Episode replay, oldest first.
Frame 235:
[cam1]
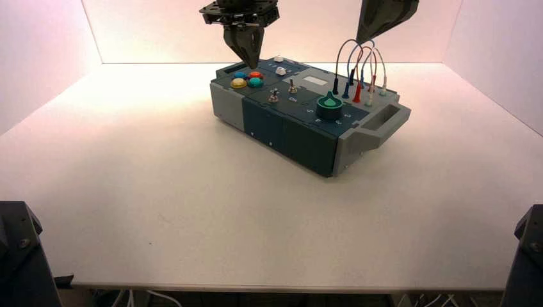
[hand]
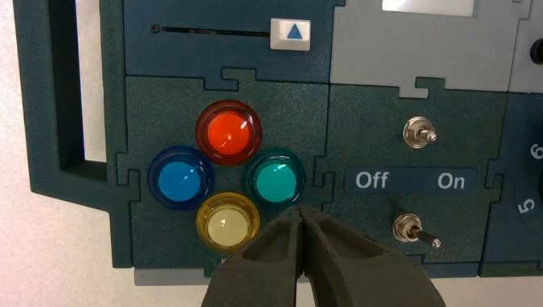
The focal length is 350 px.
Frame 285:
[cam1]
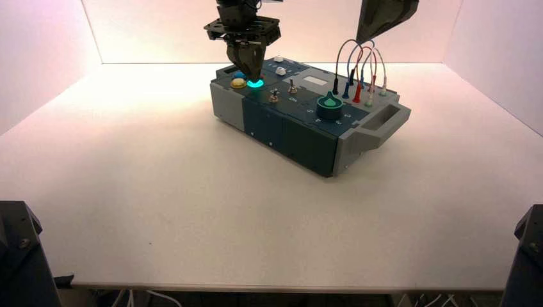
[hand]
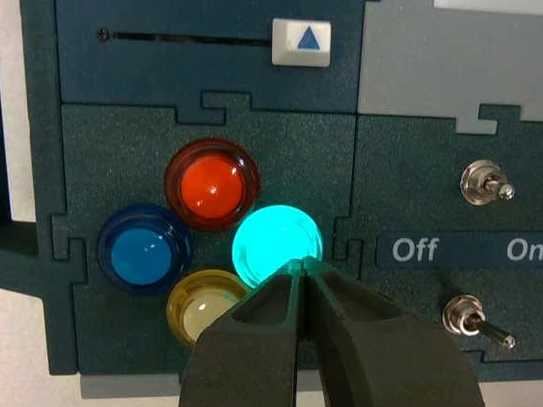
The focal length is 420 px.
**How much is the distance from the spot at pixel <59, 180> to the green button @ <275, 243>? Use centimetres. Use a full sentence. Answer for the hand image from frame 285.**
A straight line from the spot at pixel <59, 180> to the green button @ <275, 243> would be 7.6 centimetres long.

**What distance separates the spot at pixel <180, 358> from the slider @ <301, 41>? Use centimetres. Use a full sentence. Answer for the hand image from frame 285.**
The slider @ <301, 41> lies at a distance from the spot at pixel <180, 358> of about 12.0 centimetres.

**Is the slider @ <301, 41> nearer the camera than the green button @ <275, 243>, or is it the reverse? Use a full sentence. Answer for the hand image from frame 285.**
From the camera's viewpoint, the closer of the slider @ <301, 41> and the green button @ <275, 243> is the slider.

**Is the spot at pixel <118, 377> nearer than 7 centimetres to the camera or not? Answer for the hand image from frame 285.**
no

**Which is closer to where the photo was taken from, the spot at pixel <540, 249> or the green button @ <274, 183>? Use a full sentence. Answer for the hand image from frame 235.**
In the depth comparison of the spot at pixel <540, 249> and the green button @ <274, 183>, the closer one is the green button @ <274, 183>.

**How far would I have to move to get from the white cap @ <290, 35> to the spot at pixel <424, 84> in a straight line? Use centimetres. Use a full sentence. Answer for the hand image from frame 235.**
The actual distance between the white cap @ <290, 35> and the spot at pixel <424, 84> is close to 7.8 centimetres.

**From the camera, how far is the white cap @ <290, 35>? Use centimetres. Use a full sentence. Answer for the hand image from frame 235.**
From where the picture was taken, the white cap @ <290, 35> is about 15.5 centimetres away.

